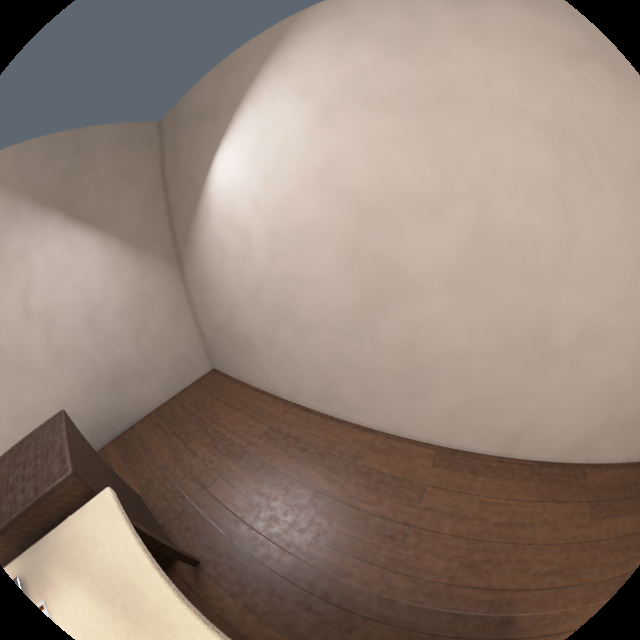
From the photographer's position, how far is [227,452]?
1505 millimetres

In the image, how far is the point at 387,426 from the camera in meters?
1.51

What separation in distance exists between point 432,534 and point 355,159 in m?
1.88

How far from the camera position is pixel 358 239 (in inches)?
43.22

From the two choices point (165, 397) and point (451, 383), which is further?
point (165, 397)

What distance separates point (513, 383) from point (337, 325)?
103.1 centimetres

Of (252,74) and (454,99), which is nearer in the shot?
(454,99)

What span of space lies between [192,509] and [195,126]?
2710 millimetres

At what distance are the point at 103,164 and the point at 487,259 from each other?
9.156 feet

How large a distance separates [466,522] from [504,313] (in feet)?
3.64

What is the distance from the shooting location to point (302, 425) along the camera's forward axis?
5.631ft

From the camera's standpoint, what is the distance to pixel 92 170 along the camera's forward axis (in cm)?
110.4

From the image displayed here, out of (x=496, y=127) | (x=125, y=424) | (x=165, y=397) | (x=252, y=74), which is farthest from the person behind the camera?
(x=165, y=397)

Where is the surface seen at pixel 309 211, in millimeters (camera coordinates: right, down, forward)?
(-54, -559, 1166)

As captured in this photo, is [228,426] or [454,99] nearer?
[454,99]

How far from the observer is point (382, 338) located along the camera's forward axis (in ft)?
4.12

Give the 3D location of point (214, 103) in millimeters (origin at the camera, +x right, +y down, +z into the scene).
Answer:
(-748, -1534, 1116)

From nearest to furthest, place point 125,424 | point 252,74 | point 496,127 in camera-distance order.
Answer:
point 496,127, point 252,74, point 125,424

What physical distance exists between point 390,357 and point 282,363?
0.87 meters

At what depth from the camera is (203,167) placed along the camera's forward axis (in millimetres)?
1417

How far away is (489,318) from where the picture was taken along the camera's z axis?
2.960 ft

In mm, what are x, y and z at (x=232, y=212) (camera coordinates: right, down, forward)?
(-587, -721, 1448)

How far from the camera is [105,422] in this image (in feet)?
4.85
